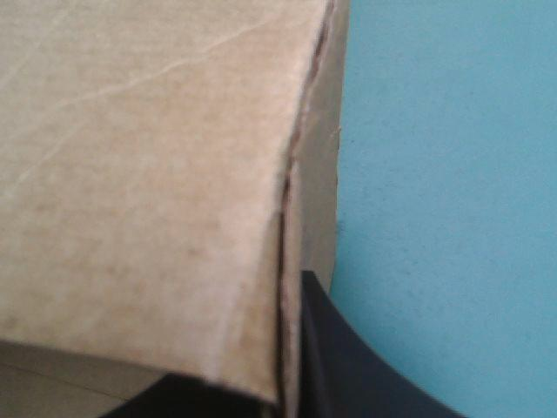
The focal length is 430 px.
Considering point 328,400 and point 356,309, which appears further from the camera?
point 356,309

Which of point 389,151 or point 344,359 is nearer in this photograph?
point 344,359

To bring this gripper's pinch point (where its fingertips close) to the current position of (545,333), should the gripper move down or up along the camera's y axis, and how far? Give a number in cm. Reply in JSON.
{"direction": "down", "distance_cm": 4.1}

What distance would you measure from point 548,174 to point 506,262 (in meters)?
0.056

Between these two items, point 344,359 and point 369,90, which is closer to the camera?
point 344,359

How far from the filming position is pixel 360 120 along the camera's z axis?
0.899ft

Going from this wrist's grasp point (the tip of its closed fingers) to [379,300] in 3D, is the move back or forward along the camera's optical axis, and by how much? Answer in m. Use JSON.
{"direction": "forward", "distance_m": 0.117}

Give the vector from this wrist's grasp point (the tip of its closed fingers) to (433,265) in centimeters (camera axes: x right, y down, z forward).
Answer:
(8.5, 1.0, 11.7)

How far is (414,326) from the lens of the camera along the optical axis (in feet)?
0.762

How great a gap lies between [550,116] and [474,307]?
12.0cm

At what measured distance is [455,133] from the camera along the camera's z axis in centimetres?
26.0

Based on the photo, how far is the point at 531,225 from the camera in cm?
23.6

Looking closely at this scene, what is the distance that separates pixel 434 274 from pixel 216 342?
20.1cm

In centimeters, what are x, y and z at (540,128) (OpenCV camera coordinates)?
(15.2, -3.5, 25.1)

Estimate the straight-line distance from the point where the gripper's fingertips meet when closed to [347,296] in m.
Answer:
0.130

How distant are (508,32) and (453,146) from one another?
0.085m

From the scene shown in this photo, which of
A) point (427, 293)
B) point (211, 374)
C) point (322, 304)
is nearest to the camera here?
point (211, 374)

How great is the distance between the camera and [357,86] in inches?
11.09

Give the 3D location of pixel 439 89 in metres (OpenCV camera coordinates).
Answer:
(0.101, -0.062, 0.270)

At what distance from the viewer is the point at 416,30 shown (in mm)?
286

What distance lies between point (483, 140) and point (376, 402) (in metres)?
0.228

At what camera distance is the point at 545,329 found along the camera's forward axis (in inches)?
8.67

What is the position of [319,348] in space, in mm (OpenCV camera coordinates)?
(8, 30, 80)

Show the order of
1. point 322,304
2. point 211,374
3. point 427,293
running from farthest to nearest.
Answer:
1. point 427,293
2. point 322,304
3. point 211,374

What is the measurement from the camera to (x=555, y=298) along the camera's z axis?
22.3 cm

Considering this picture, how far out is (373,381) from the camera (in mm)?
69
